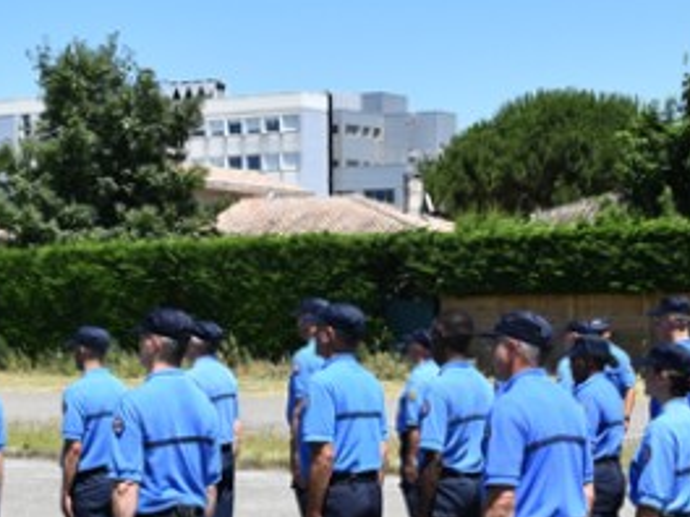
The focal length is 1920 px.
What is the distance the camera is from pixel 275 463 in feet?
78.7

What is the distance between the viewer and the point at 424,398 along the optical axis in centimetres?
1035

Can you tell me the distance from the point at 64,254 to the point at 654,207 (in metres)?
15.3

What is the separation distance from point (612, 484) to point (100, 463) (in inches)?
118

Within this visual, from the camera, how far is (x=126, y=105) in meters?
60.7

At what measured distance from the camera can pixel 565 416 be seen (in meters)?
7.23

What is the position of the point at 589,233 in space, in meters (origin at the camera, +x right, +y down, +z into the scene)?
(5.61, -0.56, 44.06)

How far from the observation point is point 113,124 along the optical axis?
60565mm

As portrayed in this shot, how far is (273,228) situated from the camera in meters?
77.5

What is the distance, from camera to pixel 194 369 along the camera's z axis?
11580 millimetres

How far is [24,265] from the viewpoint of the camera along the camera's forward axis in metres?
50.2

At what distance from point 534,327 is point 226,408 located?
435 centimetres

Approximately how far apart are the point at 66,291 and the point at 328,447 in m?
40.9

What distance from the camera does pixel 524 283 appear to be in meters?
44.8

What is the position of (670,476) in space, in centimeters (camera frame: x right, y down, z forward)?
(133, 89, 780)

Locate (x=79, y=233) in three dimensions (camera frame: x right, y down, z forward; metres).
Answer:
(-8.23, -0.76, 59.61)

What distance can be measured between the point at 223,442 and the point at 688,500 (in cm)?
344

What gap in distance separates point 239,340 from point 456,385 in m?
38.0
